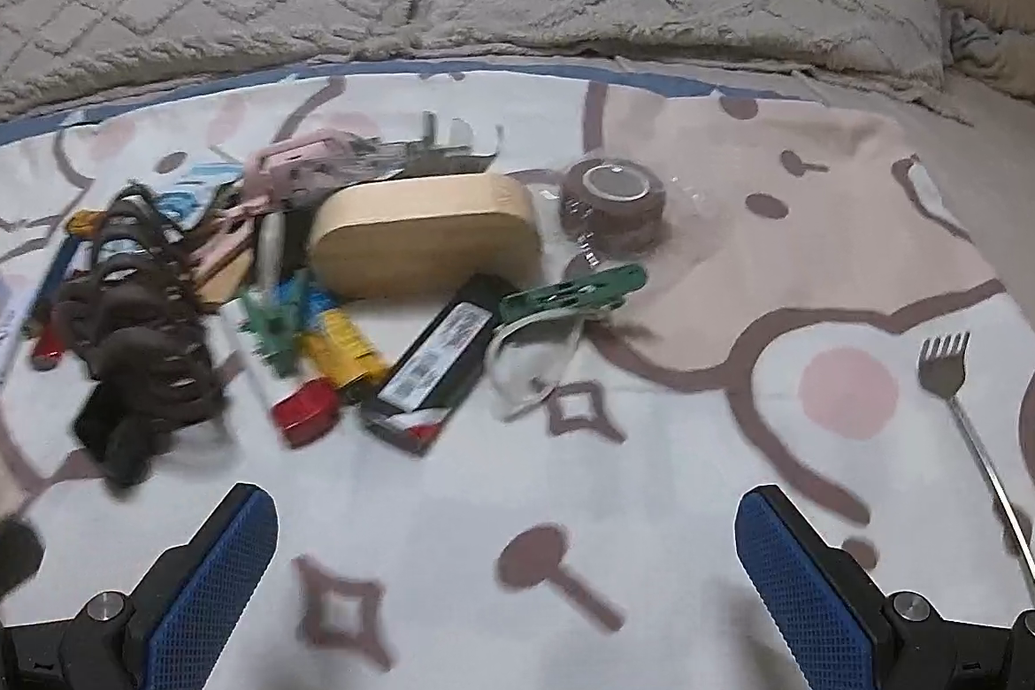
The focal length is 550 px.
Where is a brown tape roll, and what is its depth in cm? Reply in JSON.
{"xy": [614, 201], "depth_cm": 22.1}
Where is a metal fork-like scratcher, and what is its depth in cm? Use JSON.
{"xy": [943, 356], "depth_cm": 17.4}
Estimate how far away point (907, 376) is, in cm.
17.4
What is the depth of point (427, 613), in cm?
12.6
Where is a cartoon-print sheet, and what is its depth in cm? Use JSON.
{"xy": [510, 647], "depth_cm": 12.0}
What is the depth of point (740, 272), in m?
0.224
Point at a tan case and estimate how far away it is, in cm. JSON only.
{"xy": [397, 237], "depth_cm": 19.2}
